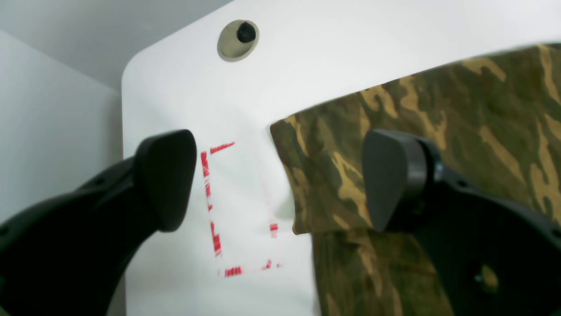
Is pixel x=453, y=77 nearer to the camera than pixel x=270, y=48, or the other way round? Pixel x=453, y=77
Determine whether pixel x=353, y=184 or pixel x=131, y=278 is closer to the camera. Pixel x=353, y=184
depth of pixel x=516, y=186 Approx. 196 millimeters
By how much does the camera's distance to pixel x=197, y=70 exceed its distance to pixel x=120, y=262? Approx. 305 millimeters
